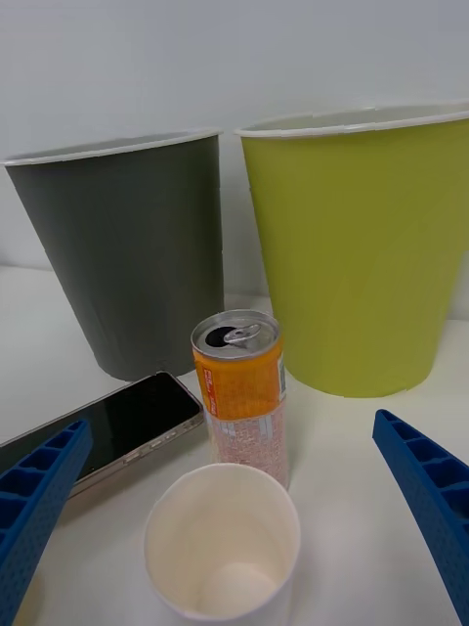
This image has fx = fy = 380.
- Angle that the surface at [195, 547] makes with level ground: 86°
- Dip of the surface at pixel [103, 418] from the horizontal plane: 2°
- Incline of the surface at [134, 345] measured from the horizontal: 86°
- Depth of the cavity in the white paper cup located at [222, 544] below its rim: 7.8cm
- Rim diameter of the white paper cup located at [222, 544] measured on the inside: 6.4cm
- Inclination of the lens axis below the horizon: 29°
